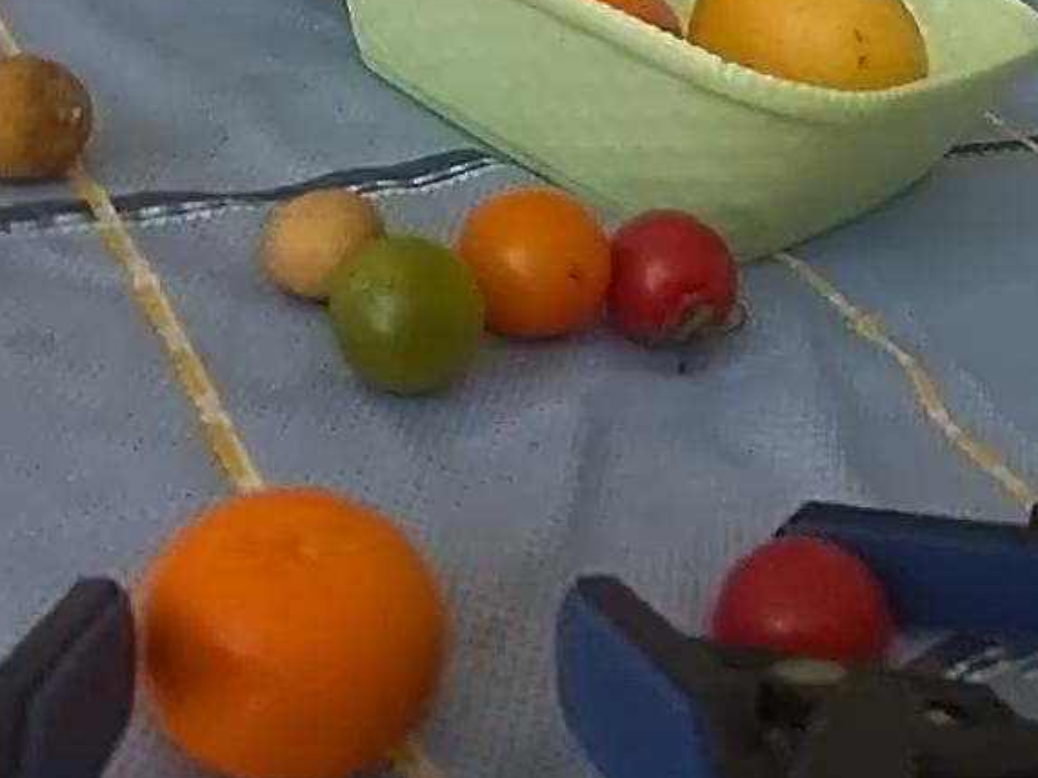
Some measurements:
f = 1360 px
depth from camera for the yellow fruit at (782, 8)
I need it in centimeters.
About 30.7 centimeters from the camera.
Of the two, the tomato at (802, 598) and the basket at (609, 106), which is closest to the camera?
The tomato sits closer.
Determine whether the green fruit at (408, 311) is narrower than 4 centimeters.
Yes.
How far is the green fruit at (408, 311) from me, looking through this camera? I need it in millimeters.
It's about 235 millimeters away.
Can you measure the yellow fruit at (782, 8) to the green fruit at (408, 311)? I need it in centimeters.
About 13.6 centimeters.
